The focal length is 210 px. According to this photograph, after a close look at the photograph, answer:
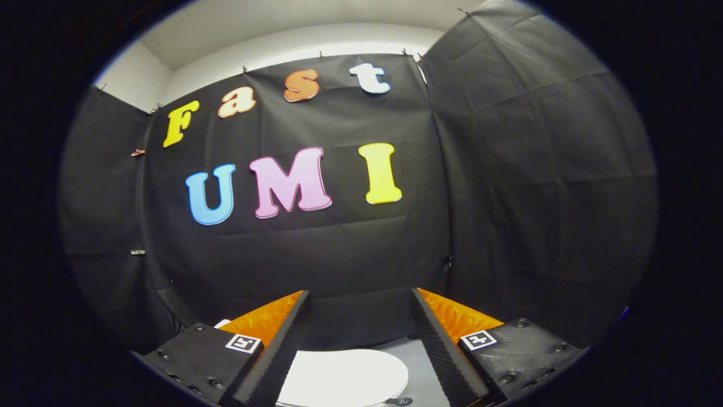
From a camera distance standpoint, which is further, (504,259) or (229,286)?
(229,286)

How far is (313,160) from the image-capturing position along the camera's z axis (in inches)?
34.31

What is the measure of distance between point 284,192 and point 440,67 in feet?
3.453

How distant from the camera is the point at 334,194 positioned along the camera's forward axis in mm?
858

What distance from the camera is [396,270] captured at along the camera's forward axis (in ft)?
2.800

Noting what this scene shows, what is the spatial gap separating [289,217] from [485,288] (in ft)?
3.061

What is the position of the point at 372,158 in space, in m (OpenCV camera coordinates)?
(0.047, -0.224, 0.889)

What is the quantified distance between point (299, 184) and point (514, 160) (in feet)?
2.825

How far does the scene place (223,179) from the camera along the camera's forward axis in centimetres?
83.2

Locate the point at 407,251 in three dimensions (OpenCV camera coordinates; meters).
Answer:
(0.198, 0.241, 0.866)

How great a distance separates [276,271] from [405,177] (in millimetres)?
736

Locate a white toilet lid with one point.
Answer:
(340,376)

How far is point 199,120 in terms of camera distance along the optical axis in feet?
2.858

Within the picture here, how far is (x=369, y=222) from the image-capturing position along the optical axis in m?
0.857

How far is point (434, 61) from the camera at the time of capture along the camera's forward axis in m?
0.812

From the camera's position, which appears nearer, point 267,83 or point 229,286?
point 229,286

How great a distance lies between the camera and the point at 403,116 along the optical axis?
92.7 cm

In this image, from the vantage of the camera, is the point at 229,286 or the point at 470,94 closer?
the point at 470,94
